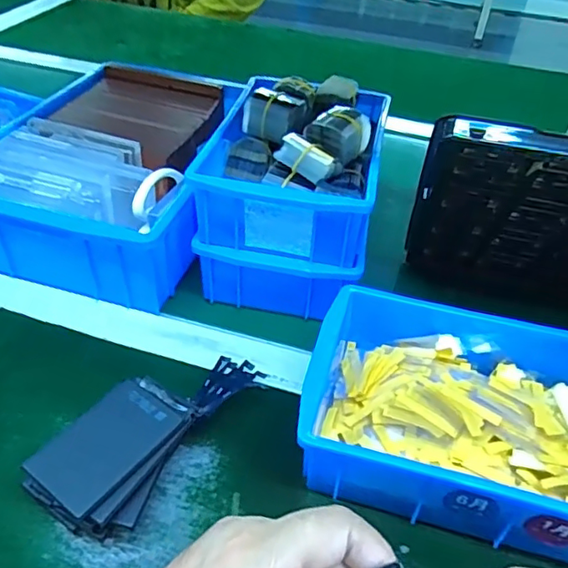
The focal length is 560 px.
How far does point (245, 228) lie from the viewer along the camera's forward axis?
0.41 m

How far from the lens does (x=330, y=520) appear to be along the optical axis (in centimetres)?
20.1

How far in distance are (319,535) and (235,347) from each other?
0.24 metres

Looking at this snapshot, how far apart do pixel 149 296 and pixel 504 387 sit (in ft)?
0.88

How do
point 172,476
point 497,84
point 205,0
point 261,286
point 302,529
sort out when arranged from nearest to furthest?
1. point 302,529
2. point 172,476
3. point 261,286
4. point 497,84
5. point 205,0

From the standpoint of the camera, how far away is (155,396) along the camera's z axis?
339 mm

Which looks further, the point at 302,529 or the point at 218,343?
the point at 218,343

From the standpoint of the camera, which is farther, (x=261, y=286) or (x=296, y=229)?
(x=261, y=286)

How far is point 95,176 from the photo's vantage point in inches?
18.40

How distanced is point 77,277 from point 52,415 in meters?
0.12

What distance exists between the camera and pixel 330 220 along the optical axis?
1.277 feet

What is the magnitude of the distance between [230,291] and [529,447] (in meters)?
0.24

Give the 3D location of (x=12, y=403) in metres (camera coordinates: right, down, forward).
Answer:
(-0.184, 0.081, 0.378)

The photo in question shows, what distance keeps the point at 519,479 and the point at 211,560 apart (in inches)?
8.59

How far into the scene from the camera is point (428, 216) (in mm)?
430

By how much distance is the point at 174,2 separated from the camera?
48.35 inches

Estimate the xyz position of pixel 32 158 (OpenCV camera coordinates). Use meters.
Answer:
(-0.214, -0.107, 0.474)

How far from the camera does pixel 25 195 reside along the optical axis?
448mm

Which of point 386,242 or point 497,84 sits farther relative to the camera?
point 497,84

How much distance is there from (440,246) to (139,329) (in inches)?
10.37

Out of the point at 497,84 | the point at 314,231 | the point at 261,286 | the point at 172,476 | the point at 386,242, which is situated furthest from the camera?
the point at 497,84

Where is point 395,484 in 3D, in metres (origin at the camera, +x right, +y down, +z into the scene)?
(0.063, 0.113, 0.312)

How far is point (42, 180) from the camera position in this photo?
1.506 ft
